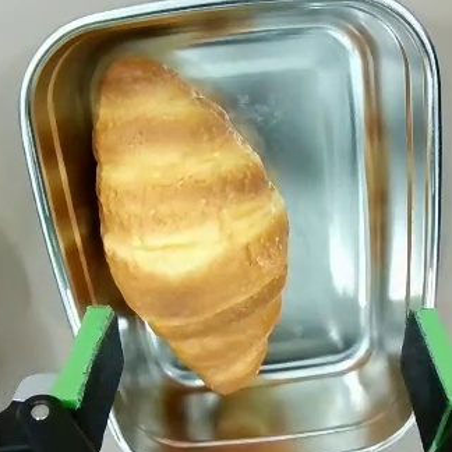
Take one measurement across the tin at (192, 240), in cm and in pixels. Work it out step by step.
Actual size ≈ 12.9 cm
Edges: (51, 263), (440, 202)
Apparent size = sqrt((440 - 51)^2 + (263 - 202)^2) = 394 px
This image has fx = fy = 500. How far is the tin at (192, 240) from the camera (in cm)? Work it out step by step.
Distance = focal length * actual size / apparent size = 500 * 12.9 / 394 = 16.4 cm
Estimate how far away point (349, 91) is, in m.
0.19
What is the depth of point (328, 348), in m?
0.23
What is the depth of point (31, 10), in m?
0.18
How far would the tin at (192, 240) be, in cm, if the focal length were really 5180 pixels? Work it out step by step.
Distance = focal length * actual size / apparent size = 5180 * 12.9 / 394 = 169.6 cm
